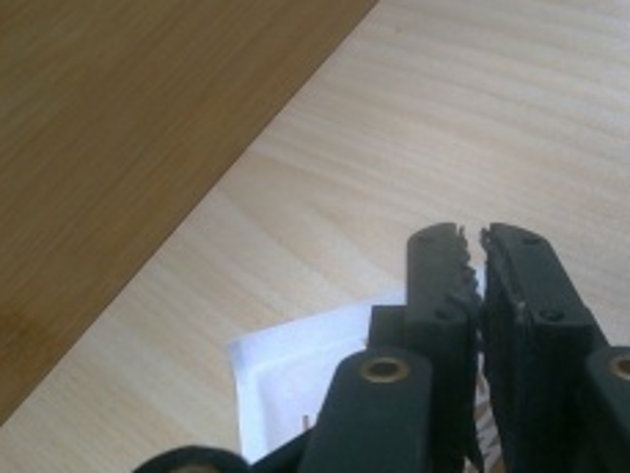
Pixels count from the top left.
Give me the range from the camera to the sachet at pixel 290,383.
5.2 inches.
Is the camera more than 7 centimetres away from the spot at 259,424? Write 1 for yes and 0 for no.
1
